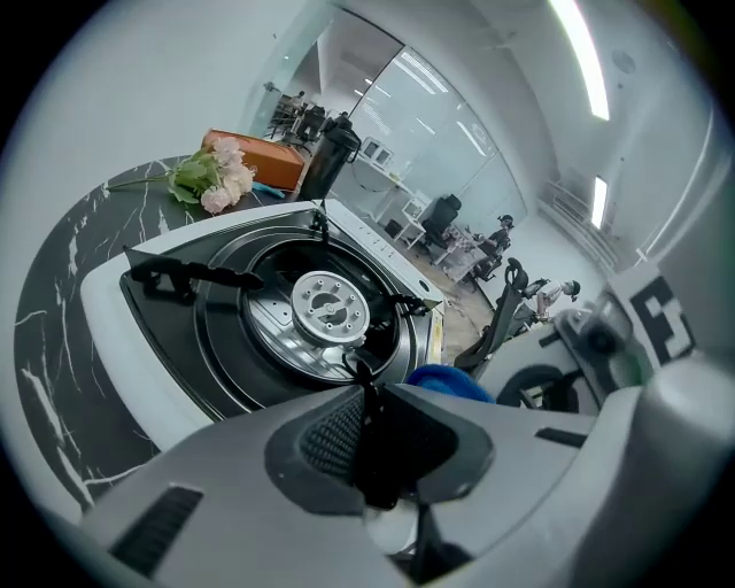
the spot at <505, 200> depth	107.0 in
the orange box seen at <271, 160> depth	12.3 in
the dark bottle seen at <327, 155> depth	13.1 in
